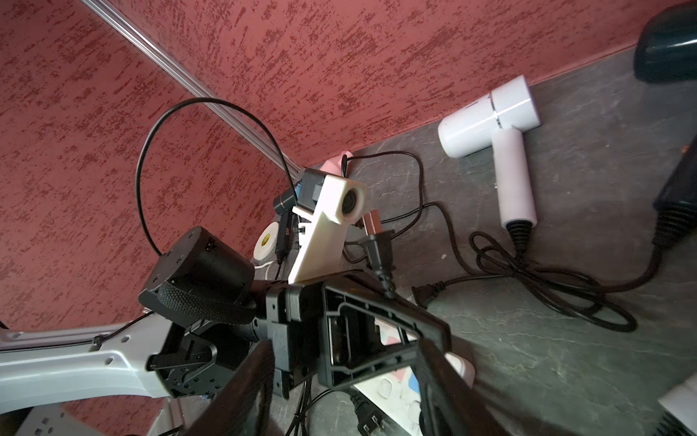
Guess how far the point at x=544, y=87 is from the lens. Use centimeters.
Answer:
Its depth is about 36.9 cm.
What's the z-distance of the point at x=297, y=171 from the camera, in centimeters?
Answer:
Looks like 98.0 cm.
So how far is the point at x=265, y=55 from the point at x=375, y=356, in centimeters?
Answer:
I get 63.7 cm.
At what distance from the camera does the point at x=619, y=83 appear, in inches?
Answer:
That's 11.7 in.
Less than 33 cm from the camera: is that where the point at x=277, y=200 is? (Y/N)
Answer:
N
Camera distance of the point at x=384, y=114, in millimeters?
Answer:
About 585 mm from the camera.
